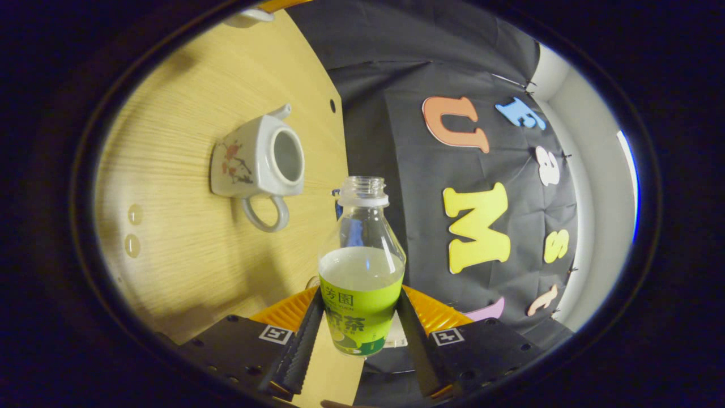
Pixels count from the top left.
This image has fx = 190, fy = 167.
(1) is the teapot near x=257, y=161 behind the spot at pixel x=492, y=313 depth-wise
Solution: No.
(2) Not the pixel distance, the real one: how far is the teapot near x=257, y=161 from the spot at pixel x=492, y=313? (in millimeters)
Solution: 945 millimeters.
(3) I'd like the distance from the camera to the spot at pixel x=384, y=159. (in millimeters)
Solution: 640 millimeters.
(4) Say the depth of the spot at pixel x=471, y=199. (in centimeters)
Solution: 61.2 centimeters.
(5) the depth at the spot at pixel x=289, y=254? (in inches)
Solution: 7.6 inches.
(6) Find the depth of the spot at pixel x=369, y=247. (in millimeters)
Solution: 101 millimeters.
